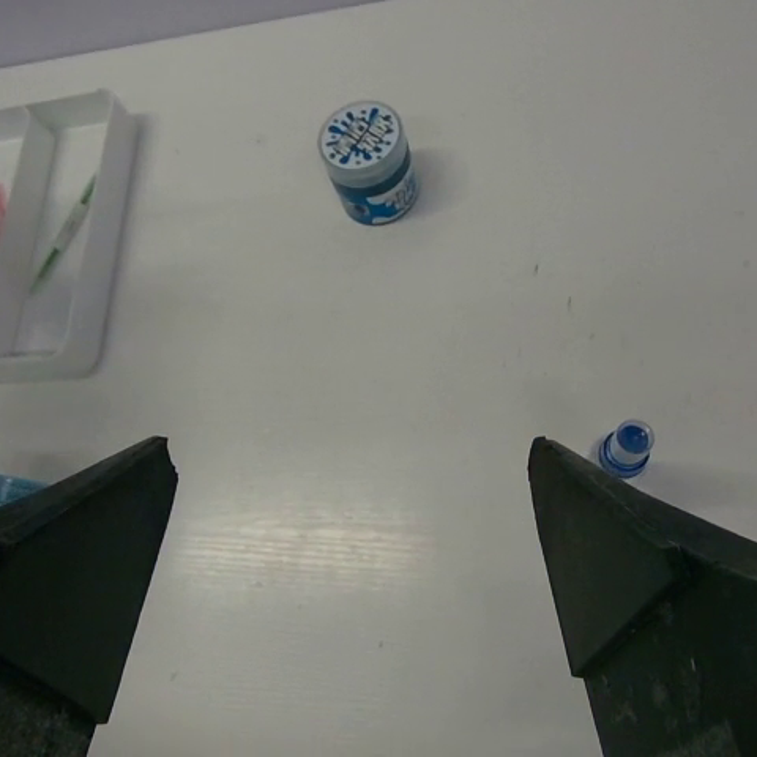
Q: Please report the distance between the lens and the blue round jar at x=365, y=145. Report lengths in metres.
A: roughly 0.442 metres
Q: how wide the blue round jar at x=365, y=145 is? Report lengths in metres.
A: roughly 0.059 metres
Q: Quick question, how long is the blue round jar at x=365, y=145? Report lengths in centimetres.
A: roughly 9.1 centimetres
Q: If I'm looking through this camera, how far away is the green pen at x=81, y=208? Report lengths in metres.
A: roughly 0.569 metres
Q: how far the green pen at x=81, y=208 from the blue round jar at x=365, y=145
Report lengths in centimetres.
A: roughly 29.4 centimetres
